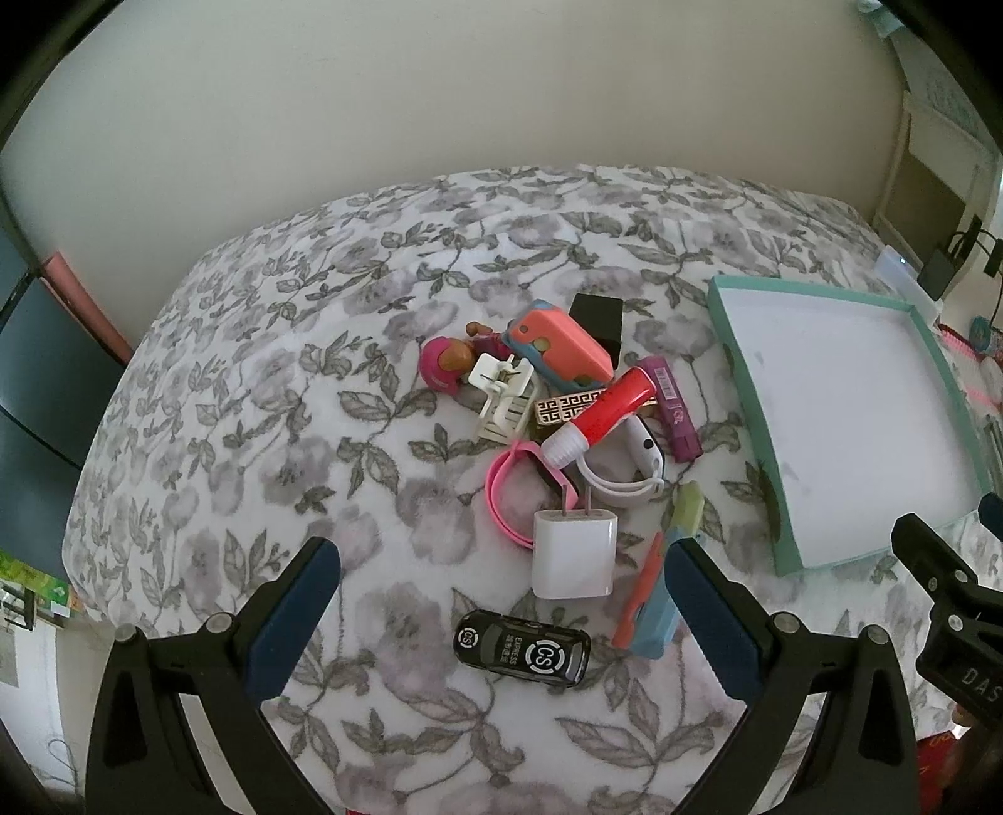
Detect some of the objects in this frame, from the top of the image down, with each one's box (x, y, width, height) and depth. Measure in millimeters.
1. black box: [569, 293, 54, 77], 260 mm
2. orange and blue toy: [501, 299, 113, 95], 237 mm
3. purple tube: [637, 355, 66, 108], 224 mm
4. red tube: [541, 367, 115, 102], 207 mm
5. white wristband: [576, 415, 88, 93], 203 mm
6. pink wristband: [485, 441, 93, 108], 234 mm
7. white power adapter: [532, 507, 85, 92], 179 mm
8. black toy car: [453, 609, 138, 78], 175 mm

